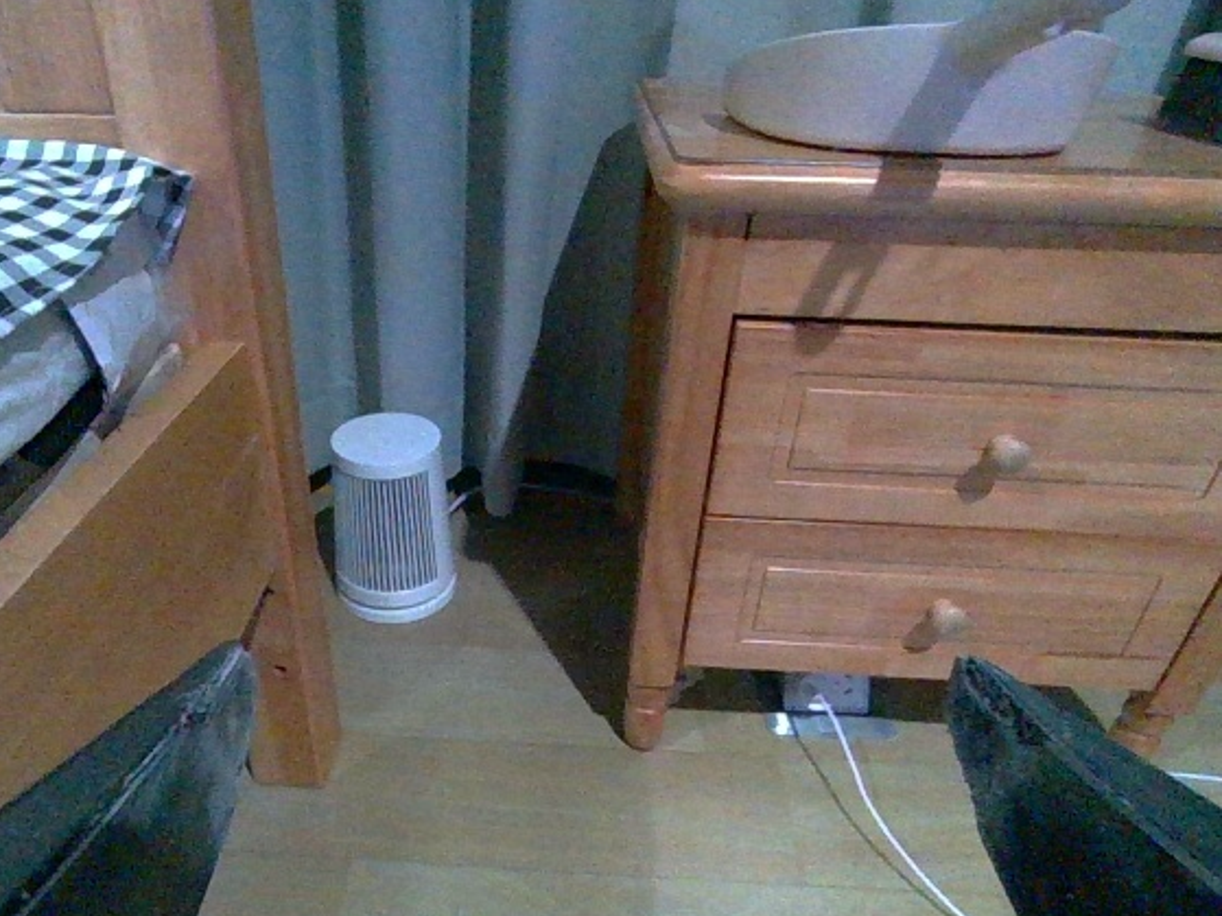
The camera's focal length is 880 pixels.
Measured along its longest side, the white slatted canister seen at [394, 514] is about 22 centimeters.
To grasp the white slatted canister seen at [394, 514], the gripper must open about 11 centimeters.
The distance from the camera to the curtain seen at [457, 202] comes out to 82 centimeters.
